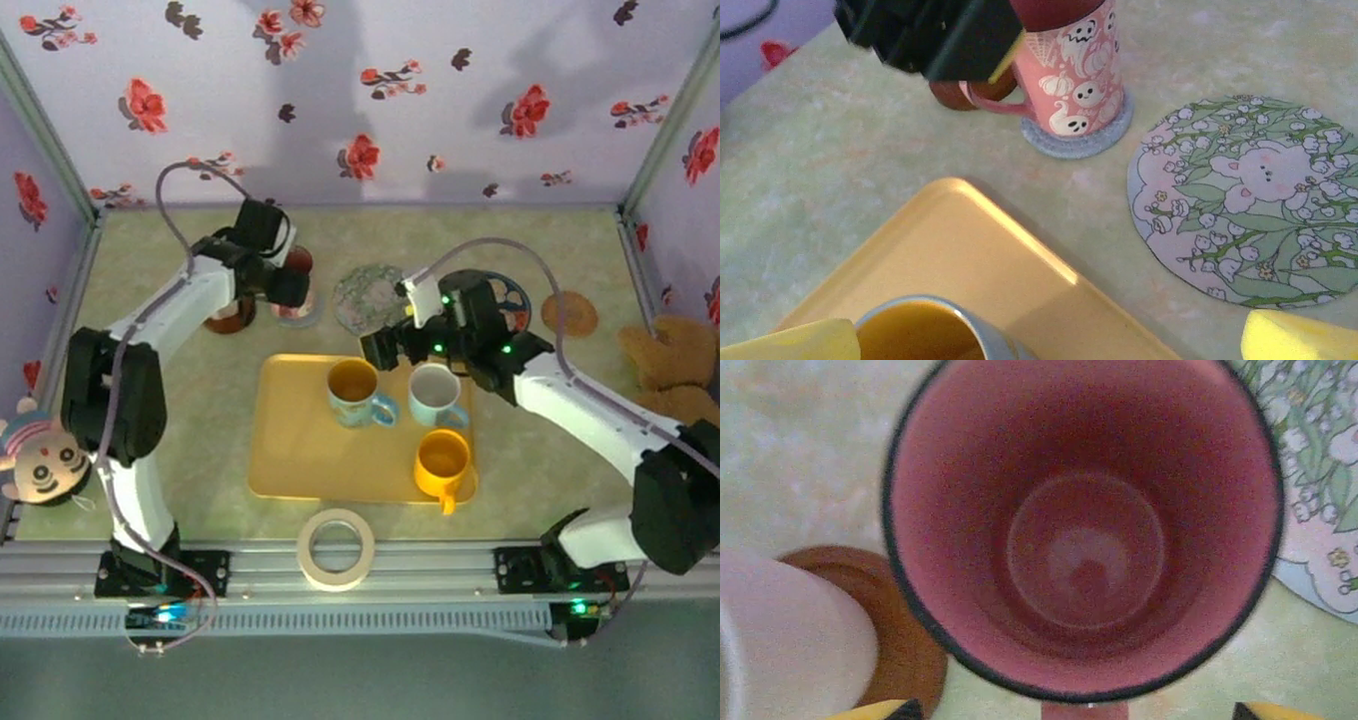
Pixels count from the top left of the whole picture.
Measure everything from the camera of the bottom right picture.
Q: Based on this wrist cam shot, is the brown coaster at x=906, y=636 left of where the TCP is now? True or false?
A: True.
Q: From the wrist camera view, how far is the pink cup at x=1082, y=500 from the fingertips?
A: ~12 cm.
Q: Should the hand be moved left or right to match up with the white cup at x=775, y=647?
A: Left.
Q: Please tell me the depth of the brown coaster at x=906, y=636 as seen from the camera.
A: ~21 cm.
